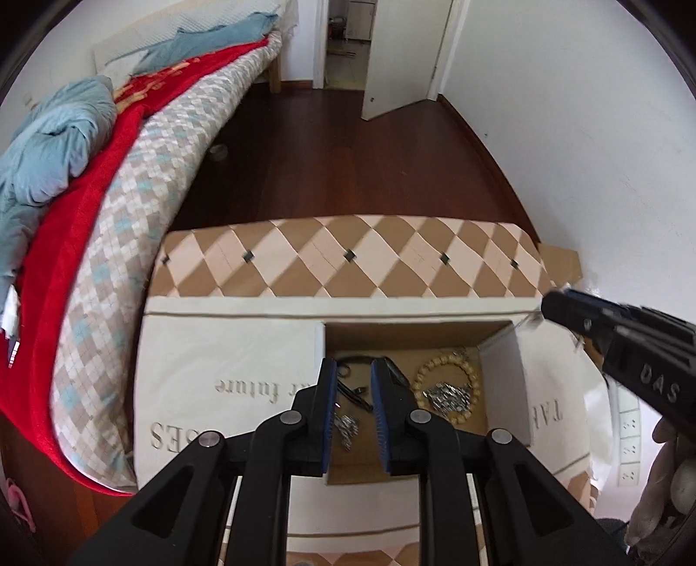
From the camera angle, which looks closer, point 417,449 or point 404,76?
point 417,449

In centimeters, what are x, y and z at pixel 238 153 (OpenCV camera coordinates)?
(-53.8, -68.5, 107.4)

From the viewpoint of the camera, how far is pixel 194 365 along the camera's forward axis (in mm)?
236

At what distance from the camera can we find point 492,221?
3.339ft

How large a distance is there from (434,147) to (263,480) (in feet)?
5.025

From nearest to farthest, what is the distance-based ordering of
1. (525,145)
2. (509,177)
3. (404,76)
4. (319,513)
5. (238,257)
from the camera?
(319,513)
(238,257)
(525,145)
(509,177)
(404,76)

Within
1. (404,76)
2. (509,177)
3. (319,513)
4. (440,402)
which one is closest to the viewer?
(319,513)

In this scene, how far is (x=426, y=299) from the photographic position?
0.294 meters

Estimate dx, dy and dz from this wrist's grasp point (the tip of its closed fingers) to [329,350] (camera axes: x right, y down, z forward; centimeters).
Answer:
(-1.9, 1.7, 11.5)

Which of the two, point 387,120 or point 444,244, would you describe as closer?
point 444,244

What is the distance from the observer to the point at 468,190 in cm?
109.5

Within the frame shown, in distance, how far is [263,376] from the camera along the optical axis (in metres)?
0.241

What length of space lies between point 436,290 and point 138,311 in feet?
1.359

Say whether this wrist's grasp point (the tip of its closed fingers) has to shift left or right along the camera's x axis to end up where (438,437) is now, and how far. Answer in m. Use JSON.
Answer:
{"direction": "right", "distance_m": 0.026}

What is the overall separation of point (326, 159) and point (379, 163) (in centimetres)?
24.2

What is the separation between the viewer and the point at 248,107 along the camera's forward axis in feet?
4.347

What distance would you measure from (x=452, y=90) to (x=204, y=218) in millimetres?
1796

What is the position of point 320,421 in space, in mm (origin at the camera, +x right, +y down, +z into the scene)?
(-9, 39, 75)

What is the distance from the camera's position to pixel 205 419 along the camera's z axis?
0.213 m

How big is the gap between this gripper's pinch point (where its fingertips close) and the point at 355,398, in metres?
0.118

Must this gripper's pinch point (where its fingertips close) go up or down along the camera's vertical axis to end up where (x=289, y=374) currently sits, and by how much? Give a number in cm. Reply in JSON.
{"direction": "down", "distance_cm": 4.1}

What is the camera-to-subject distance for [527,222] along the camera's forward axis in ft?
3.136

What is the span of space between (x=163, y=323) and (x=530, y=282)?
484 millimetres

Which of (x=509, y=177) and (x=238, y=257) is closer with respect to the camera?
(x=238, y=257)

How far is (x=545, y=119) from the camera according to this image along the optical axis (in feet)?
2.287

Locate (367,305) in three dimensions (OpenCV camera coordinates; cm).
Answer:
(1.8, 1.1, 28.4)

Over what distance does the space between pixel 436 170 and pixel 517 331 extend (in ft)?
3.778
